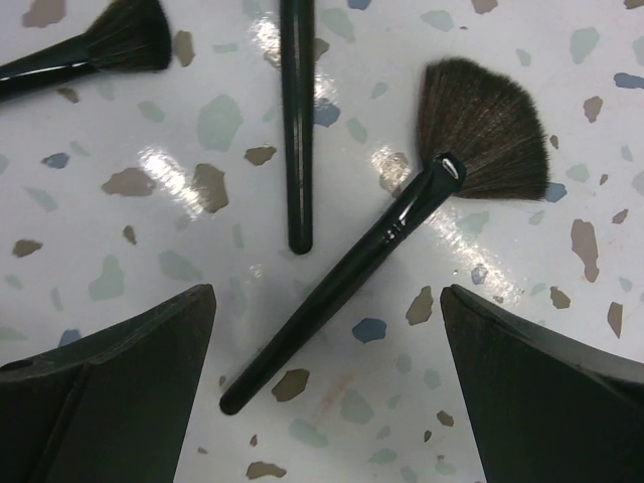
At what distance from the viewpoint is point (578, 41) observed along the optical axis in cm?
16.9

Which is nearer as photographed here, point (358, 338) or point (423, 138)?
point (423, 138)

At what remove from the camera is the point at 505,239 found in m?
0.18

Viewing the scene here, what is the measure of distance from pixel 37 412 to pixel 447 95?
163mm

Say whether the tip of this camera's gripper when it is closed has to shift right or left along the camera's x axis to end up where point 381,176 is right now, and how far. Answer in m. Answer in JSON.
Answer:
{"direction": "right", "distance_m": 0.024}

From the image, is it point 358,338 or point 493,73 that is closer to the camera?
point 493,73

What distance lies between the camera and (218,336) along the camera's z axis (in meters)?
0.18

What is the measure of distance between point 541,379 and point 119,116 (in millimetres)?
177

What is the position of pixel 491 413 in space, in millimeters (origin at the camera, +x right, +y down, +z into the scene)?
(43, 44, 105)

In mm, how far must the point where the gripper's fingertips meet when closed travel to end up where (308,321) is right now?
29

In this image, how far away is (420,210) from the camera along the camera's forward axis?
167 mm

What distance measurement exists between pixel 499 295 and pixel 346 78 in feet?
0.39

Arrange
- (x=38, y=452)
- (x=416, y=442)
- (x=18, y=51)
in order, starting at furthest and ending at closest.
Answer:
(x=416, y=442) > (x=18, y=51) > (x=38, y=452)

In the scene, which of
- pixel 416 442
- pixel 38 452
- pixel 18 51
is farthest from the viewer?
pixel 416 442

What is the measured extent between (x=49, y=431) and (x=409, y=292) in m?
0.14

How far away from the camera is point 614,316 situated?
190 millimetres

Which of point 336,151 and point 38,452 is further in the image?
point 336,151

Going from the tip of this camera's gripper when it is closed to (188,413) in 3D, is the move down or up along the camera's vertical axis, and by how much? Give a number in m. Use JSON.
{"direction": "down", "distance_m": 0.034}

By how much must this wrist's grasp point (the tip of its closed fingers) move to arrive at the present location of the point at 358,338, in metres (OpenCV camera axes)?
(0.015, 0.025, 0.036)

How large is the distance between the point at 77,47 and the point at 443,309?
0.17 meters

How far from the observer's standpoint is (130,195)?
0.559ft

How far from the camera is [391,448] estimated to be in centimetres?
19.5

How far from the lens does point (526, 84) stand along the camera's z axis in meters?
0.17

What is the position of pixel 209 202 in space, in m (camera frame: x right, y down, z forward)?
(-0.052, -0.019, 0.172)

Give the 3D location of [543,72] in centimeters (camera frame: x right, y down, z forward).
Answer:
(9.3, -7.6, 17.0)

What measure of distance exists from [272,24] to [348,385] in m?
0.16

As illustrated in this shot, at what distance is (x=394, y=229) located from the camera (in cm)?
16.7
